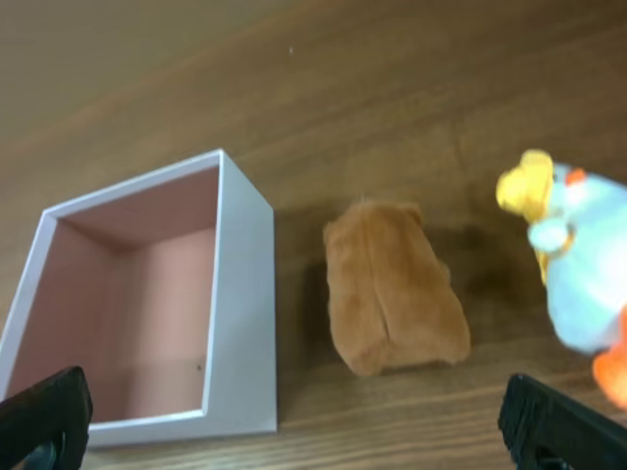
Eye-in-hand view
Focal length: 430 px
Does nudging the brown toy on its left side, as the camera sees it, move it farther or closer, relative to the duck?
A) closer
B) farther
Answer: A) closer
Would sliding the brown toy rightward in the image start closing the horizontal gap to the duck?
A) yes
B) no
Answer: A) yes
